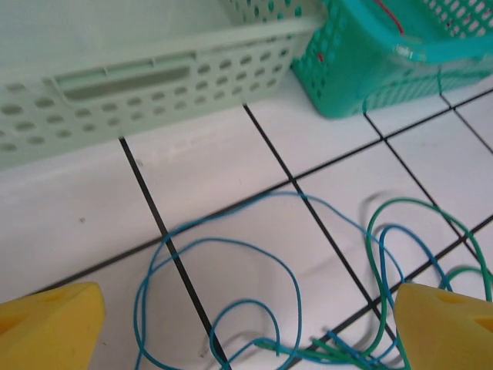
Question: Would turning the camera right reduce the error in centring the teal basket at (358, 67)?
Answer: yes

Question: If the pale mint basket at (95, 72) were pushed sideways toward the image's nearest edge, would it go left or right?
Answer: left

Question: Cropping away the half of the image without the part of the pale mint basket at (95, 72), which half would be kept, right or left?
Answer: left

